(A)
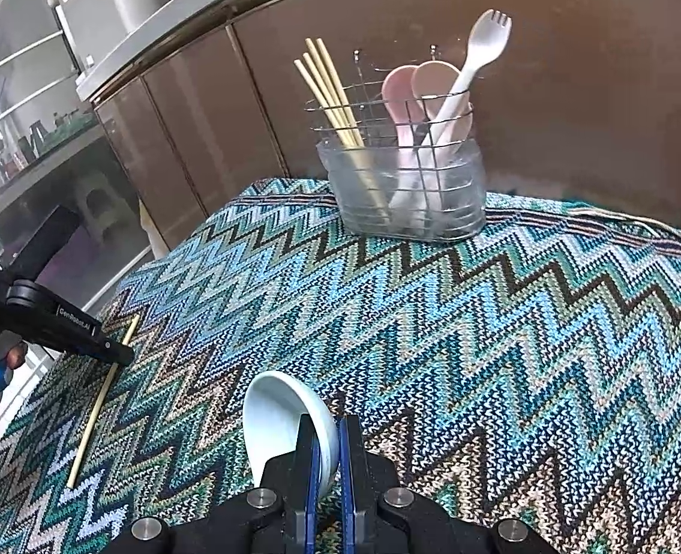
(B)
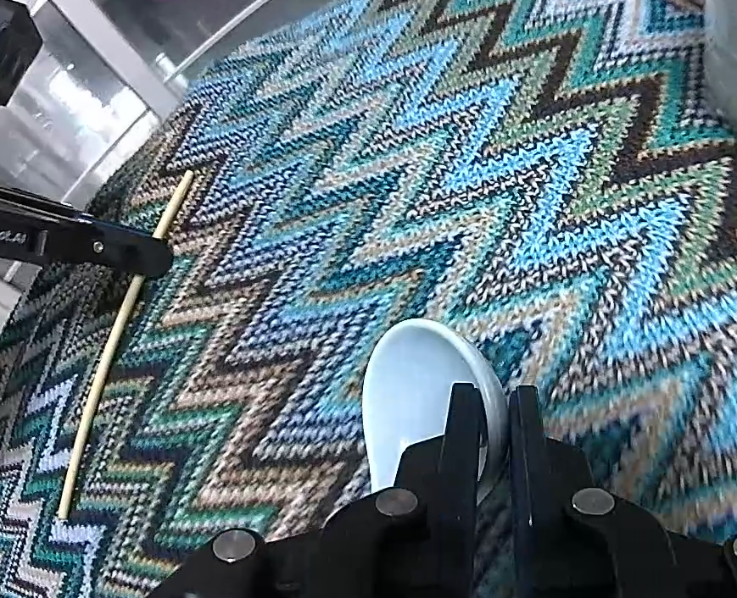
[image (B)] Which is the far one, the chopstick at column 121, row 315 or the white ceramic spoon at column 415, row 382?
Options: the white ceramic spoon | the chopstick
the chopstick
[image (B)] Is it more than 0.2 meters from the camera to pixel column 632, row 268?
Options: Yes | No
No
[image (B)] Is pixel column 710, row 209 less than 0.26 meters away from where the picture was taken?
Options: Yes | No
Yes
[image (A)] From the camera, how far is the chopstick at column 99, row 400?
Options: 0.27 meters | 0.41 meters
0.27 meters
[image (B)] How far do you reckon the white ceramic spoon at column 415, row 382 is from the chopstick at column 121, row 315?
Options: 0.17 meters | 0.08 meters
0.17 meters
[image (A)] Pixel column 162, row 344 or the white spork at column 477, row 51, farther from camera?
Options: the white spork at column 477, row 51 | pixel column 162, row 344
pixel column 162, row 344
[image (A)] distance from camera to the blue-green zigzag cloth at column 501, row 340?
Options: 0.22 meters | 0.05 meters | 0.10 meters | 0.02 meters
0.22 meters
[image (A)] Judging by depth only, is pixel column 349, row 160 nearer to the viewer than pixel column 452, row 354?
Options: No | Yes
No
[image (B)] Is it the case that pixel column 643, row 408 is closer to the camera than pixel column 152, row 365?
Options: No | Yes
Yes
